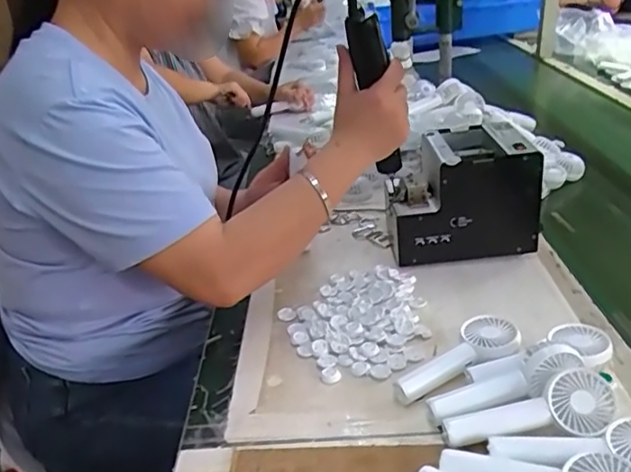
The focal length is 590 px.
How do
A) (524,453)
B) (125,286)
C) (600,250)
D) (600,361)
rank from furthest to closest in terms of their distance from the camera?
(600,250)
(125,286)
(600,361)
(524,453)

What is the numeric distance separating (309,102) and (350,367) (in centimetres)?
99.7

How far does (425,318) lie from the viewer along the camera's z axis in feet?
2.219

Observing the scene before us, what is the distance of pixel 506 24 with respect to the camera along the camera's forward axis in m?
2.179

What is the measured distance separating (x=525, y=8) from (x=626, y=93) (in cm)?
85.2

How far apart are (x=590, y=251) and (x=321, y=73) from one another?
129.4 centimetres

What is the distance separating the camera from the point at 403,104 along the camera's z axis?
68.9 centimetres

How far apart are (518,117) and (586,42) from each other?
32.30 inches

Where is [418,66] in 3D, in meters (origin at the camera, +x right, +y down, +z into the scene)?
(0.316, -0.519, 1.816)

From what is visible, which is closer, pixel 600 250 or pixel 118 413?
pixel 118 413

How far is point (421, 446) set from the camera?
0.513 metres

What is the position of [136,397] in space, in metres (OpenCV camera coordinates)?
(-0.225, 0.203, 0.747)

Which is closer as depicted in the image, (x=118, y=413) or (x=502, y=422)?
(x=502, y=422)

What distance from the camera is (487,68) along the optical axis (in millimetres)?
1910

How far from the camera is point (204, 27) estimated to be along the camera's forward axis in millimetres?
941

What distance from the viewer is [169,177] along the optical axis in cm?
63.3

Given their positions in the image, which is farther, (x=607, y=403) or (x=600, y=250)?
(x=600, y=250)

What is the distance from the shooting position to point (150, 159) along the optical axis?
0.625 m

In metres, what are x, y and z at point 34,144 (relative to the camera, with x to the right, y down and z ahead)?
(-0.288, -0.094, 0.610)

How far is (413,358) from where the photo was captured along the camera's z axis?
616 millimetres

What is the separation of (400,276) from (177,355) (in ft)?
1.024

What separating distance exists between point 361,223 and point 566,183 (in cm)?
36.3

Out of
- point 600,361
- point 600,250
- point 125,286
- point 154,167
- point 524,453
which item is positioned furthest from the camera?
point 600,250
